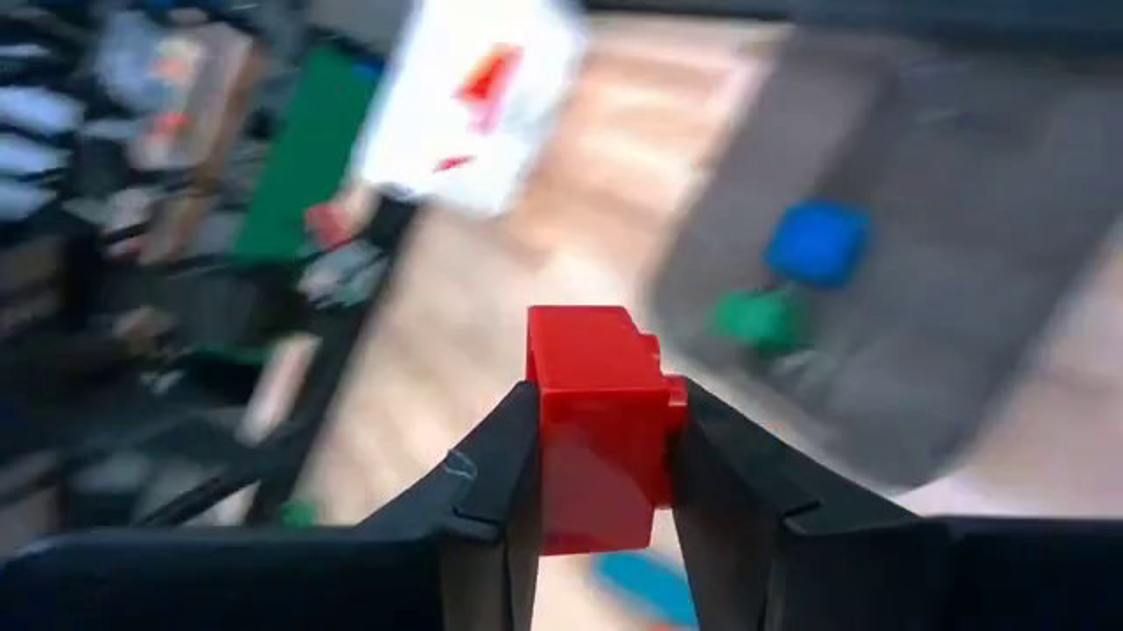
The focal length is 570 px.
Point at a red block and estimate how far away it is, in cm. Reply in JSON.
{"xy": [615, 404], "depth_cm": 8.9}
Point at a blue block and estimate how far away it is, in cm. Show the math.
Position in the image: (816, 246)
Edge pixels: (776, 228), (859, 256)
Apparent size = sqrt((859 - 776)^2 + (256 - 228)^2) = 88 px
True size ≈ 4.1 cm
Depth = focal length * true size / apparent size = 570 * 4.1 / 88 = 26.6 cm
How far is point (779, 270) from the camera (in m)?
0.31
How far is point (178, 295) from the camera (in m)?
0.48
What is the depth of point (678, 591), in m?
0.31
